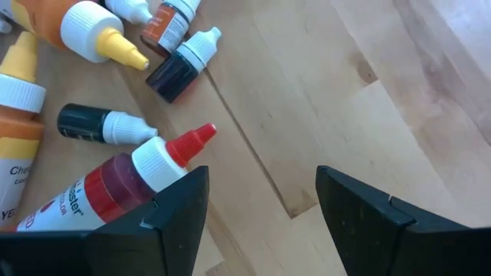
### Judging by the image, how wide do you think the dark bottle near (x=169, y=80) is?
0.6 inches

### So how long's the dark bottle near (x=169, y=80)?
1.9 inches

